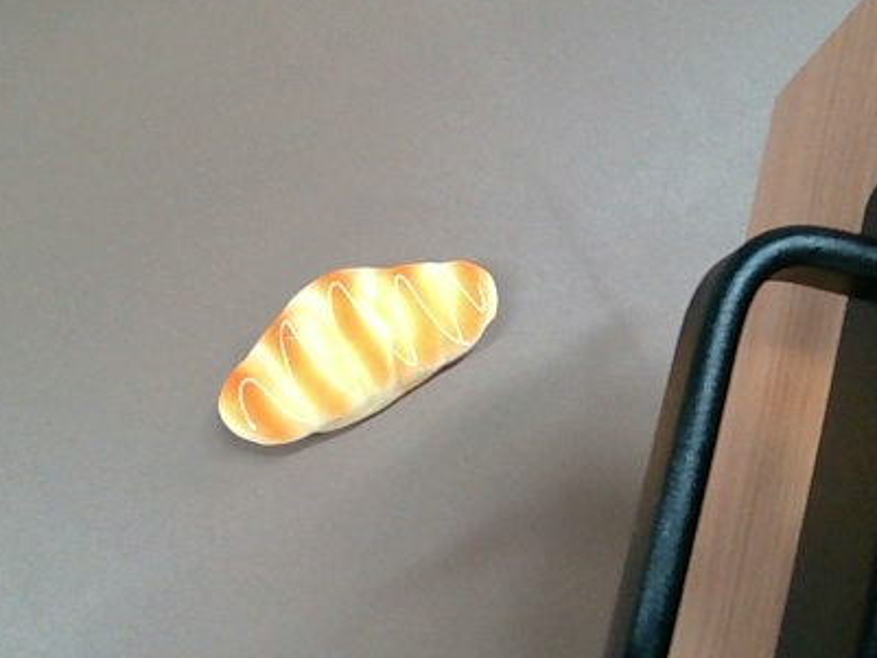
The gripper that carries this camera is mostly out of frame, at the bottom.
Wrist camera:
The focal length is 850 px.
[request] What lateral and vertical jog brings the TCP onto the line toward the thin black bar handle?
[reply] Right: 5.0 centimeters, up: 3.5 centimeters.
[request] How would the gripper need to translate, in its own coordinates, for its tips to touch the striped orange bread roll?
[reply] Left: 1.7 centimeters, up: 2.8 centimeters, forward: 21.1 centimeters.
